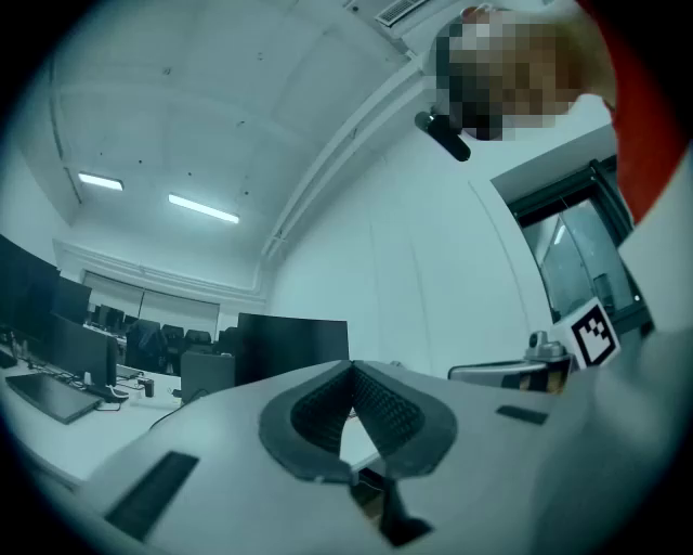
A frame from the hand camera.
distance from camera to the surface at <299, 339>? 2.6 feet.
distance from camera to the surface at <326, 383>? 0.3 feet.
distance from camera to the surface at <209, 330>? 9.8 feet.
